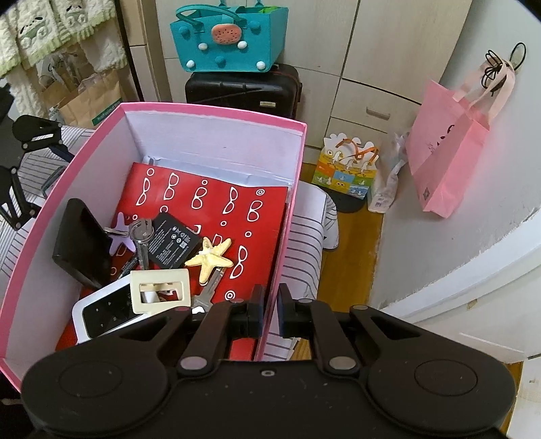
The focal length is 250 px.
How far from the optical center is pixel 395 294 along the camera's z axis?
74.0cm

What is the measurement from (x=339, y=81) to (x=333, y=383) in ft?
3.256

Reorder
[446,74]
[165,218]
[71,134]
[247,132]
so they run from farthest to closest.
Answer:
1. [446,74]
2. [71,134]
3. [165,218]
4. [247,132]

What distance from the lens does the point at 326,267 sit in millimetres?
1043

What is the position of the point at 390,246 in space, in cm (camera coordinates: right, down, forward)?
(49.4, 5.2, 92.7)

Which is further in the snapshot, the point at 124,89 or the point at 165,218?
the point at 124,89

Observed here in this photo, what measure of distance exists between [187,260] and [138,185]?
124 mm

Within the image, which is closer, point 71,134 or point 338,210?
point 71,134

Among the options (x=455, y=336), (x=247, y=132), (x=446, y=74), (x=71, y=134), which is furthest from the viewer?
(x=455, y=336)

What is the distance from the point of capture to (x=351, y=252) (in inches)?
42.14

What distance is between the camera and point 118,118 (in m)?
0.226

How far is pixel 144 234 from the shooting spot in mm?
252

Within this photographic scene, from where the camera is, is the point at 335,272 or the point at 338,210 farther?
the point at 338,210

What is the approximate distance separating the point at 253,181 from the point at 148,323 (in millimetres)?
241

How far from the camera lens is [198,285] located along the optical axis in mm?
235

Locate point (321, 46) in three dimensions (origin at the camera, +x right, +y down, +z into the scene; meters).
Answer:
(0.190, -0.651, 0.685)

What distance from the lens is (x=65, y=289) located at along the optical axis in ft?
0.631

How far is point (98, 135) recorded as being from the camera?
0.206m

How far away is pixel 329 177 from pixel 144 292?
1002 millimetres

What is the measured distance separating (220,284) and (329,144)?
965mm

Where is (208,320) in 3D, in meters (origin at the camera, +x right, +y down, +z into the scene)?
(-0.020, 0.030, 0.083)

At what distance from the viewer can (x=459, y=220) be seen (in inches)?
18.79

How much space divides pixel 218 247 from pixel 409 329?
0.650 ft
